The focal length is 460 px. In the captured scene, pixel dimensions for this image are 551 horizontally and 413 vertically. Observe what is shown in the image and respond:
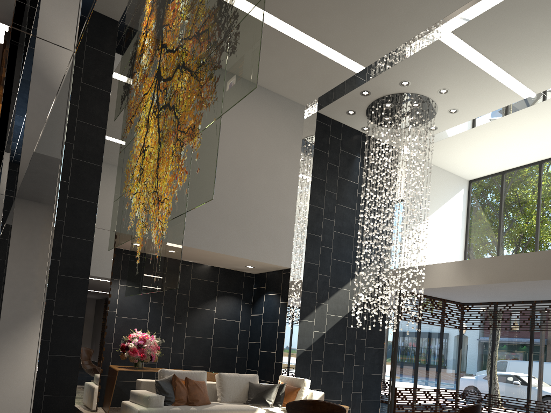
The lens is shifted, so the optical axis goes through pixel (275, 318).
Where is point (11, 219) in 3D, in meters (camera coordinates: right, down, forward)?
(-1.34, -0.50, 2.36)

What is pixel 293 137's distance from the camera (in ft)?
28.6

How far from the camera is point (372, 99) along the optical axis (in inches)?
332

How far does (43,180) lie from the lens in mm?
2443

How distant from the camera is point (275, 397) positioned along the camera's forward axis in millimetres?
6842

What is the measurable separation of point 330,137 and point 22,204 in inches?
309

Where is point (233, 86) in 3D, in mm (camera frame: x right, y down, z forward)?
(-270, -1478, 2967)

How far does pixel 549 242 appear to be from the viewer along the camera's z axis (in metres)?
9.95

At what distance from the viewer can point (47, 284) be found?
2.45 m

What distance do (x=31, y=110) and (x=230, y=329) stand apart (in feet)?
23.4

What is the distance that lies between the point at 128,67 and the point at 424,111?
17.6 ft

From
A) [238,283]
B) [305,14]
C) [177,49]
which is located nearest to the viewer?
[177,49]

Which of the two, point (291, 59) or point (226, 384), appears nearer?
point (226, 384)

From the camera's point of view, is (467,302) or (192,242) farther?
(467,302)

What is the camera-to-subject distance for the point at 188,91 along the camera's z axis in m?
3.65

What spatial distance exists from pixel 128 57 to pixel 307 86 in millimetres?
3692

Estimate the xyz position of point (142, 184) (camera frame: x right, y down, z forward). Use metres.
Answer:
(-1.27, -1.27, 4.43)

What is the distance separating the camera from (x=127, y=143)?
509 cm

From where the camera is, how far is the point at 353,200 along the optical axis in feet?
31.3

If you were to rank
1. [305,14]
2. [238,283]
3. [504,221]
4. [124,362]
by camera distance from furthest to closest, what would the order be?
[504,221] > [238,283] > [124,362] > [305,14]

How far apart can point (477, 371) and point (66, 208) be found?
9.36 metres

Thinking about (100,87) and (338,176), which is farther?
(338,176)

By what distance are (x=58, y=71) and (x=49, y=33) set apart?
0.17m
